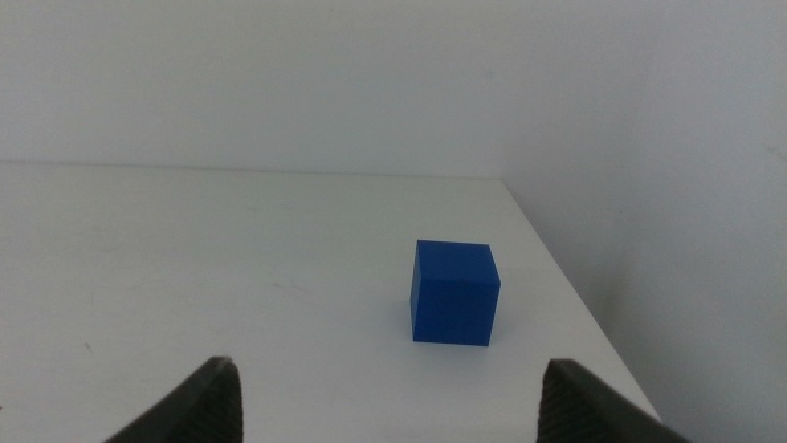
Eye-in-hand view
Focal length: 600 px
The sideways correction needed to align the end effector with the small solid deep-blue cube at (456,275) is 52 mm to the right.
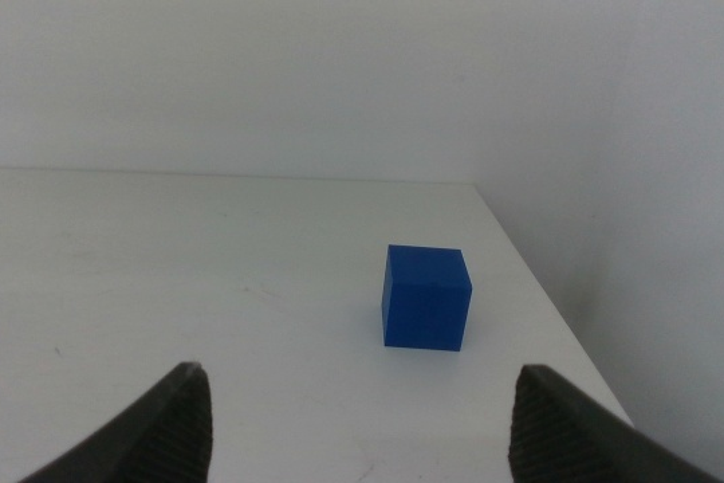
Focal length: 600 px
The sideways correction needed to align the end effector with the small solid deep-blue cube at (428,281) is 52 mm to the right.
